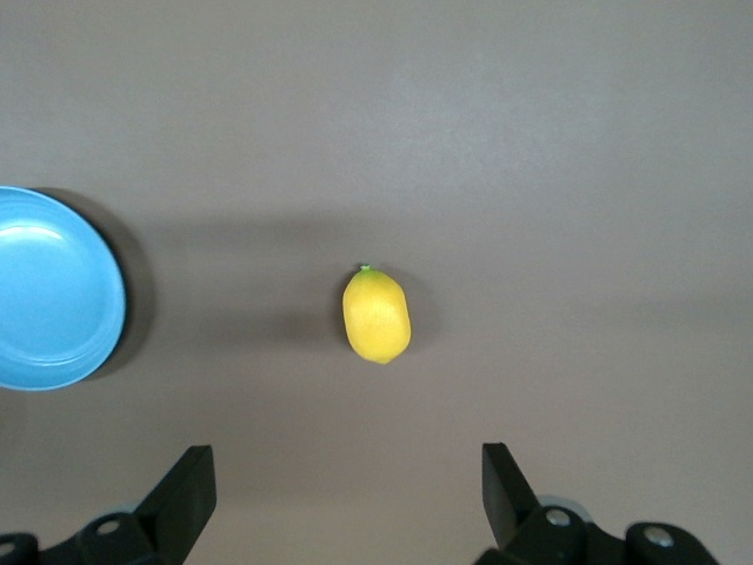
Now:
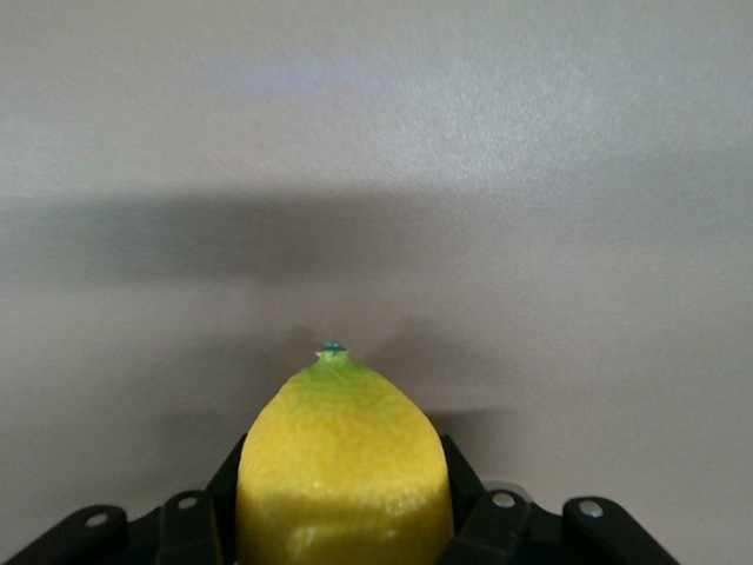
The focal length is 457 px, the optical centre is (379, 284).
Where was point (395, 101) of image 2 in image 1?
[394, 183]
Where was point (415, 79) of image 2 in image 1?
[401, 176]
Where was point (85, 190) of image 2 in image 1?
[286, 207]
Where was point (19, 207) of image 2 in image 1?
[262, 212]
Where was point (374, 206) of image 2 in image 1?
[385, 217]
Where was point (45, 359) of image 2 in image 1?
[263, 267]
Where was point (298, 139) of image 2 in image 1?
[361, 193]
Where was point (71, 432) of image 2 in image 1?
[268, 295]
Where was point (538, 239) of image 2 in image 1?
[441, 231]
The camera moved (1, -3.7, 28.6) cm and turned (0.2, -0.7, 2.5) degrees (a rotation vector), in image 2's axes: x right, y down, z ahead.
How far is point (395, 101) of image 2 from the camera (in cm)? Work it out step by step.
Match in image 1: (394, 183)
Lens distortion: small
Without the rotation = (394, 183) rotated by (-0.2, 0.7, -2.5) degrees = (395, 184)
Disparity in y = 184 - 101 = 83 px
Pixels from centre = 184 - 284 = -100 px
Depth = (focal length * move down - pixels from centre * move ahead) / disparity = (457 * (-3.7) - (-100) * 28.6) / 83 = (-1690.9 - (-2860)) / 83 = 1169.1 / 83 = 14.1 cm
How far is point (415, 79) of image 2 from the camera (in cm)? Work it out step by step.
Match in image 1: (401, 176)
Lens distortion: small
Without the rotation = (401, 176) rotated by (-0.2, 0.7, -2.5) degrees = (402, 177)
Disparity in y = 177 - 79 = 98 px
Pixels from centre = 177 - 284 = -107 px
Depth = (focal length * move down - pixels from centre * move ahead) / disparity = (457 * (-3.7) - (-107) * 28.6) / 98 = (-1690.9 - (-3060.2)) / 98 = 1369.3 / 98 = 14.0 cm
